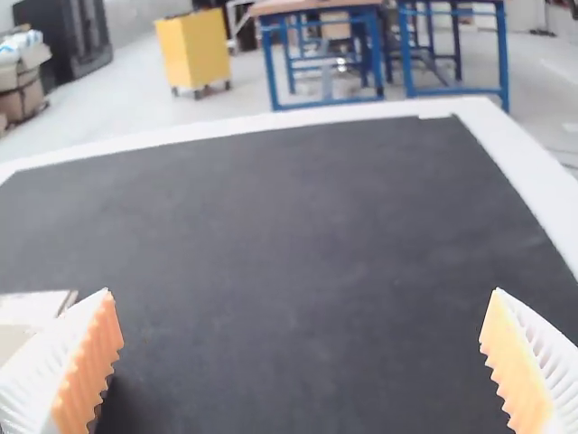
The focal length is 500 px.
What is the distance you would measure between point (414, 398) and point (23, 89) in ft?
14.036

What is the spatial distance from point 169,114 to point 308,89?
879 mm

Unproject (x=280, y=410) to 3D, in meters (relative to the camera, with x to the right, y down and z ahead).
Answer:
(-0.011, 0.134, 0.343)

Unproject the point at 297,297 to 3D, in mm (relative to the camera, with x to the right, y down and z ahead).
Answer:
(2, 66, 465)

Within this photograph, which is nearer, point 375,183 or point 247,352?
point 247,352

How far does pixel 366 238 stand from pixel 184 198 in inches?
11.58

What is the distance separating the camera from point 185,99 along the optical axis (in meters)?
3.270

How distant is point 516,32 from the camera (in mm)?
4767

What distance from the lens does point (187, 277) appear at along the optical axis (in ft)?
1.712

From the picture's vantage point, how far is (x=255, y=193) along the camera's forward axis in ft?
2.255

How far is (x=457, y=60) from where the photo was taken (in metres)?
2.952

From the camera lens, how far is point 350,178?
2.242 ft

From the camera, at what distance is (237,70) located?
12.637 feet

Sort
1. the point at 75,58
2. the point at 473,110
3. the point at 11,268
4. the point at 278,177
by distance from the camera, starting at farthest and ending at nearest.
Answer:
the point at 75,58 > the point at 473,110 > the point at 278,177 > the point at 11,268

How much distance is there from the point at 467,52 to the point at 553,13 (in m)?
1.729

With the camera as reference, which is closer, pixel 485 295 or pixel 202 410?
pixel 202 410

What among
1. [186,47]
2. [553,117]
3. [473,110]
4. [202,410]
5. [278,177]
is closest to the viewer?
[202,410]

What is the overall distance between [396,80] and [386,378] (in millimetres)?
2958

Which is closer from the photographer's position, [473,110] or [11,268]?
[11,268]

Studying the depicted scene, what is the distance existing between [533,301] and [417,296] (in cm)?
11.2

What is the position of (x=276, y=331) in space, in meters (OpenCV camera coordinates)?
(-0.017, 0.090, 0.427)

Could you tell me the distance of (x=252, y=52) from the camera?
440.5 centimetres

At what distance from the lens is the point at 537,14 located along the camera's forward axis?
14.674 ft
